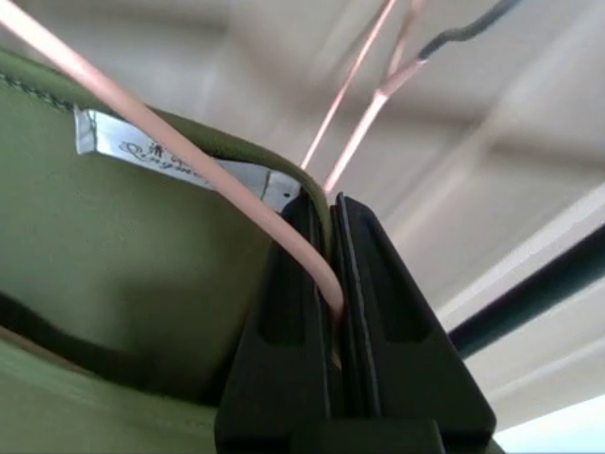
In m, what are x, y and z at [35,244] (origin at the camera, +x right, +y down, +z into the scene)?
(-0.104, 0.007, 0.167)

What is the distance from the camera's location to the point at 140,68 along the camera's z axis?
0.305 m

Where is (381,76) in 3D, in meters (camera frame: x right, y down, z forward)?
(0.062, -0.118, 0.341)

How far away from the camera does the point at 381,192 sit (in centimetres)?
44.9

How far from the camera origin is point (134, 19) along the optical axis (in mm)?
276

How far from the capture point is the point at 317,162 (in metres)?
0.409

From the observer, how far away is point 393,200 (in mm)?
460

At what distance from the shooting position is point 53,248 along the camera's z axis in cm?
16.7

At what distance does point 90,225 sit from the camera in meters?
0.161

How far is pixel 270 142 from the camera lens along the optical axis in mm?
382

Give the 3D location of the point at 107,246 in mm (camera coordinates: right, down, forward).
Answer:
(-74, 8, 164)

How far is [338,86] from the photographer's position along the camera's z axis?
347 millimetres
